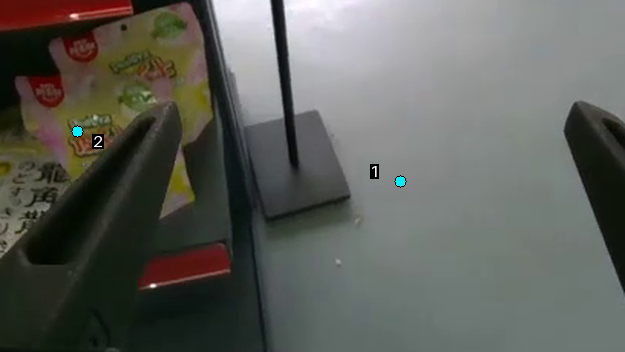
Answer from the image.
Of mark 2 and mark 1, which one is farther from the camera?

mark 1

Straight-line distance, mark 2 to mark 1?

0.85 meters

